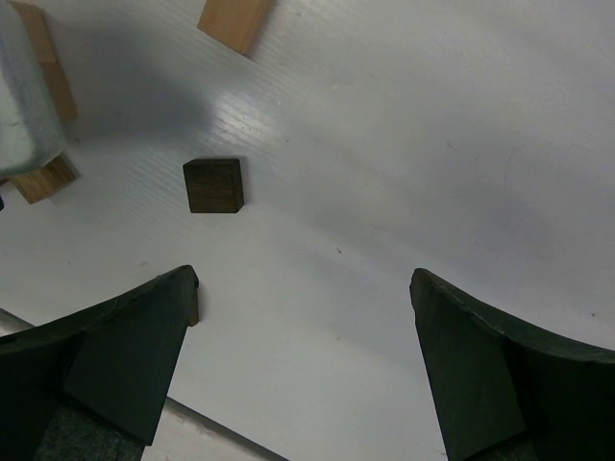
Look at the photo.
Q: If you crop this photo a little at a time from the bottom edge, which of the dark square block at (x=214, y=186) or the longer light tan wood block at (x=233, y=21) gets cut off first?
(a) the longer light tan wood block
(b) the dark square block
A: b
Q: With a dark bar growing down from the image's top, would the dark square block at (x=214, y=186) stay uncovered longer than the longer light tan wood block at (x=233, y=21)?
(a) no
(b) yes
A: b
